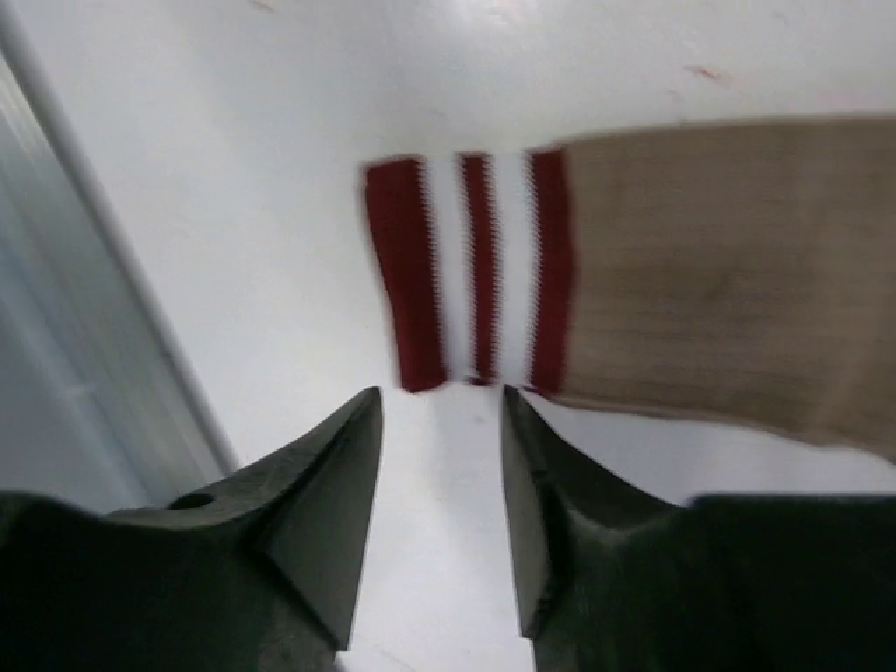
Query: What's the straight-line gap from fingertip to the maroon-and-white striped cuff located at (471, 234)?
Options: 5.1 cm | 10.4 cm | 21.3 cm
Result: 5.1 cm
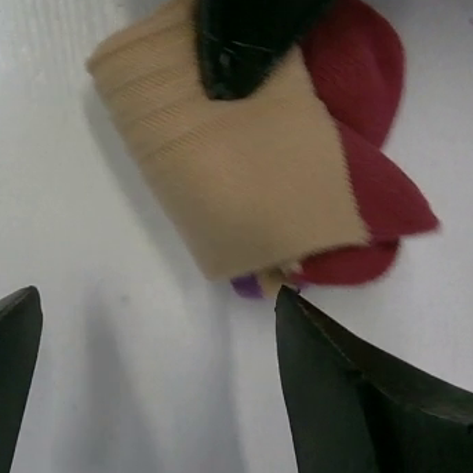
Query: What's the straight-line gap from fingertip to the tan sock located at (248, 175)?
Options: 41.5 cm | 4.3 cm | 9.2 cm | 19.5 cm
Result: 4.3 cm
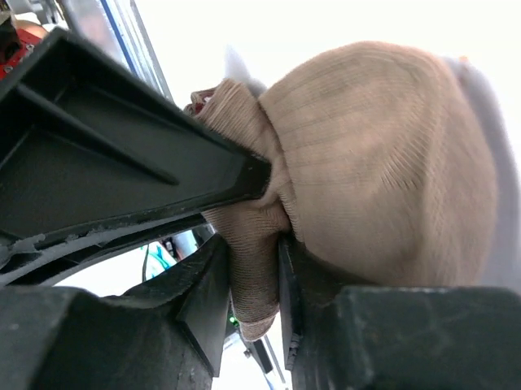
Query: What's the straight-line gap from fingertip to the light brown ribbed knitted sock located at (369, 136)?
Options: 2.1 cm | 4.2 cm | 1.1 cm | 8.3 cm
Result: 8.3 cm
